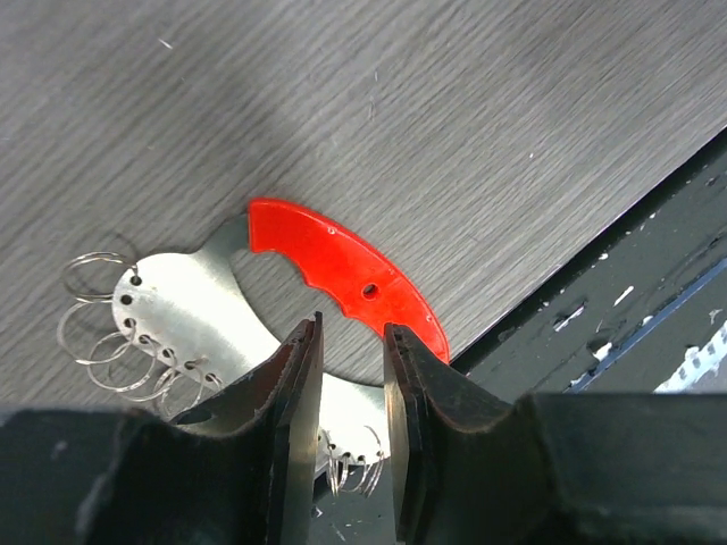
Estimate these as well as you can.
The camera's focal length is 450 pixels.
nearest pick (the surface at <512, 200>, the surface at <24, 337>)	The surface at <24, 337>
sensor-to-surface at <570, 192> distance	7.8 in
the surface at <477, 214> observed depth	7.5 in
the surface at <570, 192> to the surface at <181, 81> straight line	6.5 in
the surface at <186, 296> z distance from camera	6.7 in
